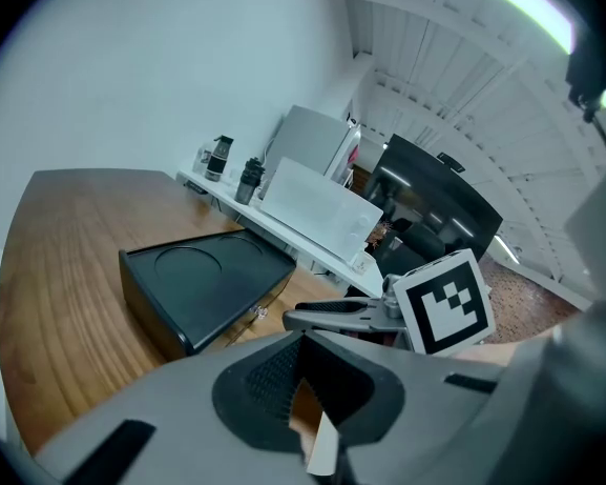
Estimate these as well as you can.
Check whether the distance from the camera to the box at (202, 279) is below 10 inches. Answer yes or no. yes
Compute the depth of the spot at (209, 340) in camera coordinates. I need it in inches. Around 4.3 inches.
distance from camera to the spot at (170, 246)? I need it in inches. Estimated at 6.7 inches.
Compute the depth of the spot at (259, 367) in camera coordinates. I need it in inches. It's roughly 2.2 inches from the lens.
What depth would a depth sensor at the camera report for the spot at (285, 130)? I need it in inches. About 41.9 inches.
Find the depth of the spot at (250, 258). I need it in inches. 10.0 inches from the camera.
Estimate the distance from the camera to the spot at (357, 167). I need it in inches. Depth: 165.1 inches.
